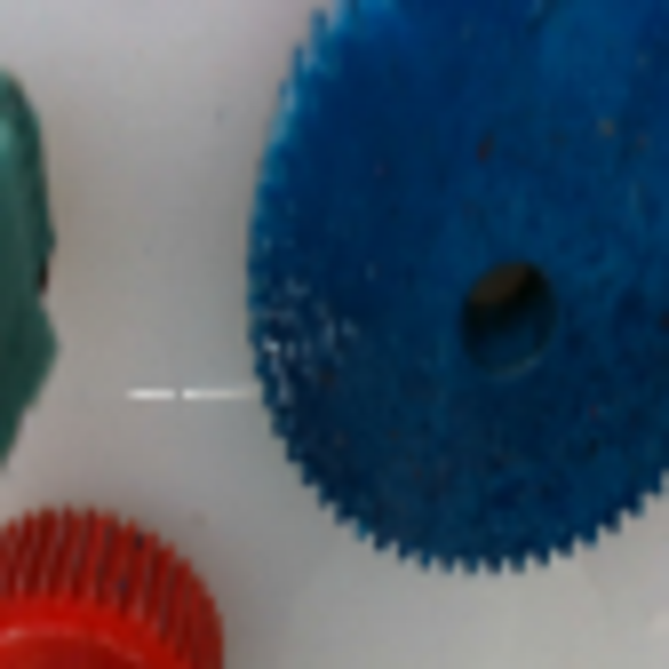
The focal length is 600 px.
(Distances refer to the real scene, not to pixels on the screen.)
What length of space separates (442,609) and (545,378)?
0.526 ft

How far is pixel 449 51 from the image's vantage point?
0.656 ft

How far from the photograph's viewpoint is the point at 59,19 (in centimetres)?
23.2

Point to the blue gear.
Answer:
(473, 298)

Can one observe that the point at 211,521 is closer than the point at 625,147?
No

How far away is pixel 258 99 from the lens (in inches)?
9.53

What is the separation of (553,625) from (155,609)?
0.761 feet

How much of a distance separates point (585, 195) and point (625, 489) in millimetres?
136

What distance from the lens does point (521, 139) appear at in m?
0.218

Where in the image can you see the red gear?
[91,601]

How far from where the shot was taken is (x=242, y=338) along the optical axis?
0.281m

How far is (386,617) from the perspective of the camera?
1.094 feet

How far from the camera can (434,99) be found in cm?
20.7

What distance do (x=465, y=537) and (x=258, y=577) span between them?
136 millimetres

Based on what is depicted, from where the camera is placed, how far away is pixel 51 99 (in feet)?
0.801

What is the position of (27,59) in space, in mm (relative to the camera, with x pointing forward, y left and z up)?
(239, 139, 123)

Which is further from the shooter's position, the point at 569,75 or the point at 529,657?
the point at 529,657

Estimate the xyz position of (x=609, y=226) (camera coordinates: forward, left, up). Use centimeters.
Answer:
(23.2, -11.1, 4.4)
